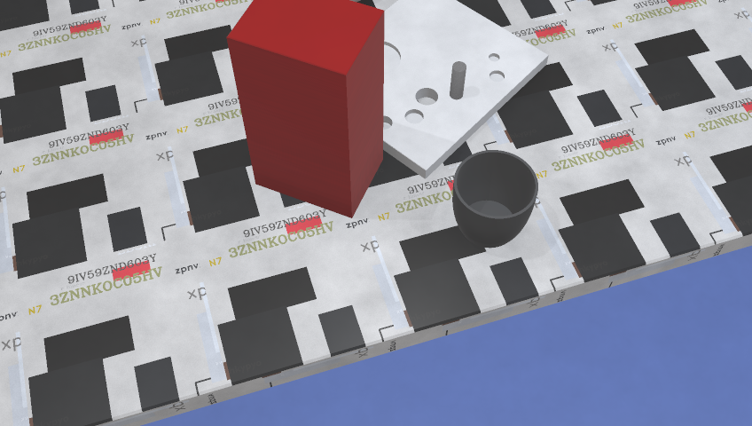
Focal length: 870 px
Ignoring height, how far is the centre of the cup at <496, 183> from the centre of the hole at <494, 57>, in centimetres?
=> 20.1
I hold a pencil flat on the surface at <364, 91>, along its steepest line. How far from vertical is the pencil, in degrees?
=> 0
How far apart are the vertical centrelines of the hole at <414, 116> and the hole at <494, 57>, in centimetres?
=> 11.8
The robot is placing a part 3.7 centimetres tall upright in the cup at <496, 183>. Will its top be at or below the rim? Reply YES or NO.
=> YES.
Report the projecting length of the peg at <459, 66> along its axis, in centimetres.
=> 4.1
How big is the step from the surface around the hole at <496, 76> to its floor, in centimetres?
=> 0.5
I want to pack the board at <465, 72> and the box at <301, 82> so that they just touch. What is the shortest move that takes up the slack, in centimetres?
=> 1.0
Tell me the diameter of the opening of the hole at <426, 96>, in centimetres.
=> 2.3
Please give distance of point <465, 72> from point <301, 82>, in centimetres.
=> 22.7
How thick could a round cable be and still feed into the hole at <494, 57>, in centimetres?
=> 1.2
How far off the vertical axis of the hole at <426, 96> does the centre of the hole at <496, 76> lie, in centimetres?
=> 7.9
